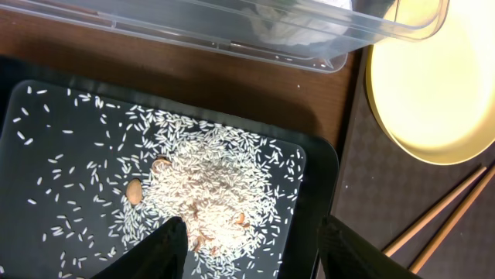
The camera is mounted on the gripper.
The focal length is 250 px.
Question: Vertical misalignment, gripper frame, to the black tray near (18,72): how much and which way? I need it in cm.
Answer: 3.7 cm up

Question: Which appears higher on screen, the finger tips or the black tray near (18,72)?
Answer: The black tray near (18,72)

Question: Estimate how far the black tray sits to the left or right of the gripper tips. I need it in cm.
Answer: 16.4 cm to the left

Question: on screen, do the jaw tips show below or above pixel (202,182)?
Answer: Below

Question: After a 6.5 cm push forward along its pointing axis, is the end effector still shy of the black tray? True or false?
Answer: True

